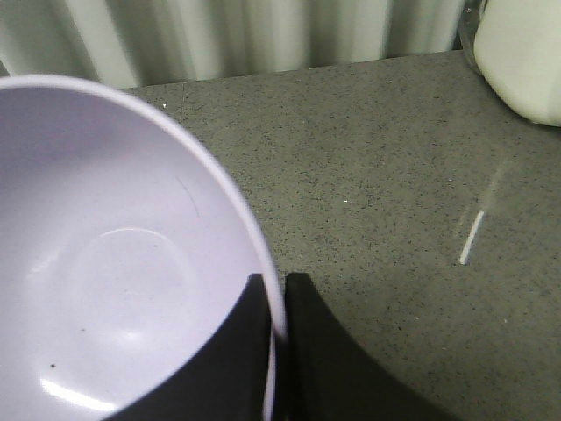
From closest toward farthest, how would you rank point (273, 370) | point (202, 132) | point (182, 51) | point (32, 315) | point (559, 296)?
point (273, 370) < point (32, 315) < point (559, 296) < point (202, 132) < point (182, 51)

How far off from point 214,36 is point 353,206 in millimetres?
321

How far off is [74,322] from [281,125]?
44.8 centimetres

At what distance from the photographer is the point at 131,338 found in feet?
0.545

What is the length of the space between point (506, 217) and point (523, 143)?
0.393 feet

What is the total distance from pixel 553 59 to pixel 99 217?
1.594ft

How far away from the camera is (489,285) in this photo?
41.9 centimetres

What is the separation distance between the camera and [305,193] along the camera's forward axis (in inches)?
19.94

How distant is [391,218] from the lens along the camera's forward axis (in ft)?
1.559

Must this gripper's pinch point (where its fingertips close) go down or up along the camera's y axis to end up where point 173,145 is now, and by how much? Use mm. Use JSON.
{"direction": "up", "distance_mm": 47}

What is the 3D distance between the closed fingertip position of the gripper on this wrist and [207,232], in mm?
45

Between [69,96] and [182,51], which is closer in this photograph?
[69,96]

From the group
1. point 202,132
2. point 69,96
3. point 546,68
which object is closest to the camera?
point 69,96

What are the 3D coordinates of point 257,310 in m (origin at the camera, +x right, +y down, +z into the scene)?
(-0.005, 0.024, 0.094)

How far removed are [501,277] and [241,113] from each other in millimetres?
376

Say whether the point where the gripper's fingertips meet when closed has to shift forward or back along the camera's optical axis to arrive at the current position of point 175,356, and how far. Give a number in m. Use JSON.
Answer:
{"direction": "forward", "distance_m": 0.043}

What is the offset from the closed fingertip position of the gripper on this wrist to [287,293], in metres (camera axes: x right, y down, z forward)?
(0.002, -0.007, -0.016)

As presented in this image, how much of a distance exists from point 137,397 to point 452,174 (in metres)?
0.440

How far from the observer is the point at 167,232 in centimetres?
16.2

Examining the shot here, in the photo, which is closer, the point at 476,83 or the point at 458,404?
the point at 458,404

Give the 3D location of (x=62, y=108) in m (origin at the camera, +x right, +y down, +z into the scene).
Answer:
(-0.065, -0.027, 0.132)

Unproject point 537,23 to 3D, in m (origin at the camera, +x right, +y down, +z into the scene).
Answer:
(0.272, -0.183, 0.458)

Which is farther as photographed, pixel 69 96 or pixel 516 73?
pixel 516 73

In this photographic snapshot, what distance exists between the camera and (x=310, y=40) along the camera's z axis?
0.649m

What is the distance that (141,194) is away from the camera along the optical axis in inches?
6.15

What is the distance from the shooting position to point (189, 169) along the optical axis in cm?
14.3

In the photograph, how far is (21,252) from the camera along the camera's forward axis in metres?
0.163
